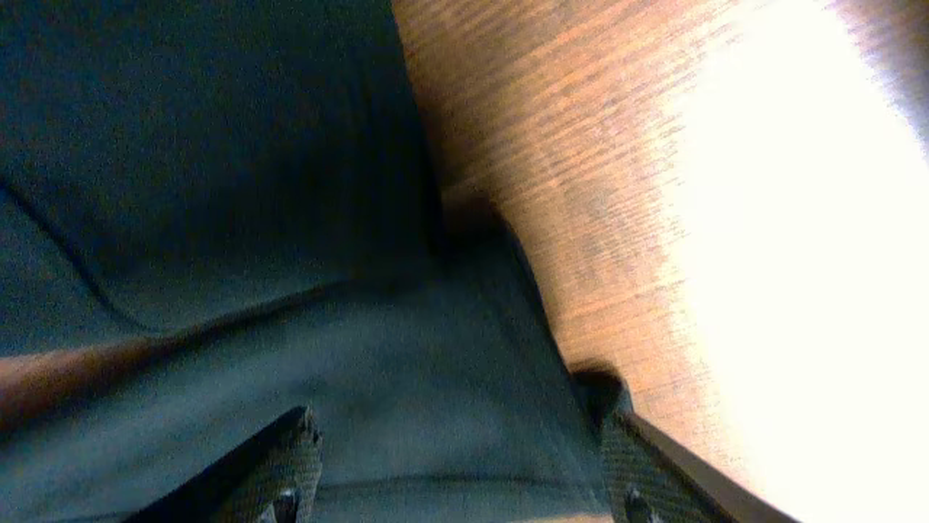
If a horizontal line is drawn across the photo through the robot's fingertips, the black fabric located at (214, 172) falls above it.
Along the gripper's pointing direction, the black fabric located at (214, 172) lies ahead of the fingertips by 2.2 cm.
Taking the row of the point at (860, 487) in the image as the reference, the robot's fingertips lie above it.
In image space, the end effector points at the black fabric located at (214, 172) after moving up.
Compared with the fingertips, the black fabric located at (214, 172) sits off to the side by 5.0 cm left.
